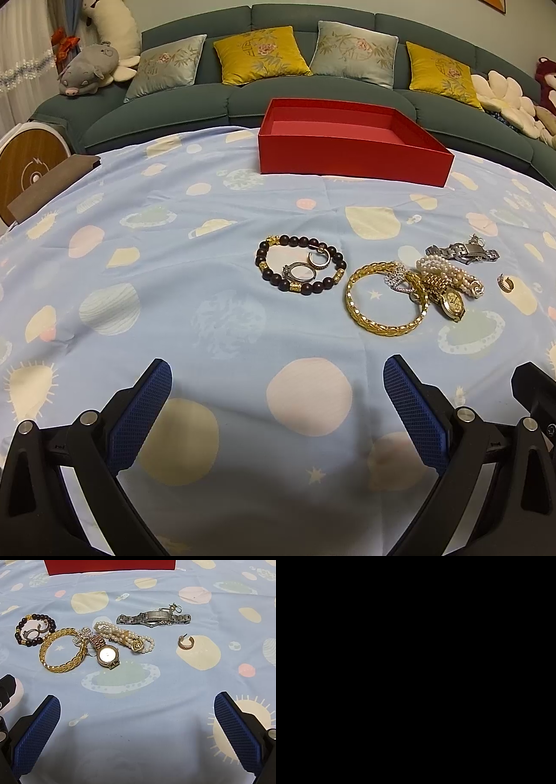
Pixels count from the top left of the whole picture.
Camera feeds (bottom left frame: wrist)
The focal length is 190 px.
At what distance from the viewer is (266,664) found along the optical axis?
0.583 ft

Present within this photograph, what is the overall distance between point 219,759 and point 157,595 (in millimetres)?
212

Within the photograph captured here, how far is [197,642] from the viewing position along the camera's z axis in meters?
0.200

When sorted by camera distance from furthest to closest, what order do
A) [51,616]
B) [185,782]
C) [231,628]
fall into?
[51,616]
[231,628]
[185,782]

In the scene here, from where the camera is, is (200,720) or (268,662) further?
(268,662)

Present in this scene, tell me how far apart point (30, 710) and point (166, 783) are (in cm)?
13.6

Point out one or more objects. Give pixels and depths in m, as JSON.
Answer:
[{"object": "red box", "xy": [113, 560], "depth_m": 0.276}]

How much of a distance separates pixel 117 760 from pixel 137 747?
0.063 feet

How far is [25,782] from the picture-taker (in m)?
0.127

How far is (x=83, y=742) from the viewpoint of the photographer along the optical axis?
5.89 inches

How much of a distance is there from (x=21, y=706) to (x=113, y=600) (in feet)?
0.582

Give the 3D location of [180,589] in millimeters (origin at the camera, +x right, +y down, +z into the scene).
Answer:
(61, -117, 254)

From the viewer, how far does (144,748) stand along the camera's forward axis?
0.146m

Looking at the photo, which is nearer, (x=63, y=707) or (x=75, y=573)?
(x=63, y=707)

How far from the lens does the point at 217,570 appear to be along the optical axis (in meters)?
0.283

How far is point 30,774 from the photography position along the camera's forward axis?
13.2 centimetres

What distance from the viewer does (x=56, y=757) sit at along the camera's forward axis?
0.142 m

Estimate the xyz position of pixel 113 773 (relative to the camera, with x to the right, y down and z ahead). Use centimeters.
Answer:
(-1.8, 7.9, 13.5)
